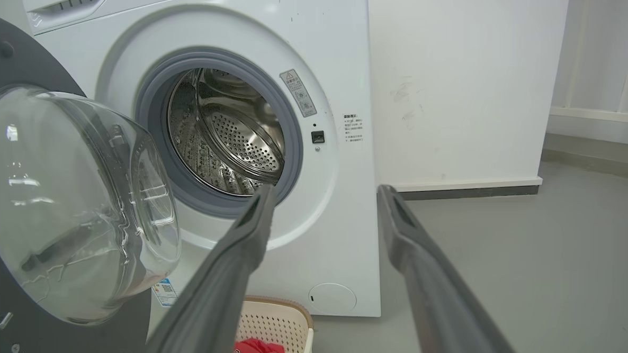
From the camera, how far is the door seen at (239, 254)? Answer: The door seen at (239, 254) sits about 8.3 centimeters away.
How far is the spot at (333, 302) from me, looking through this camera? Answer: About 63.5 centimeters from the camera.
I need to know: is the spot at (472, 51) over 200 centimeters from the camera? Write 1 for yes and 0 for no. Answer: 0
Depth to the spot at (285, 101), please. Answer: Close to 46.6 centimeters.
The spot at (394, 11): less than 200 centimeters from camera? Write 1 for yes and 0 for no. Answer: 1
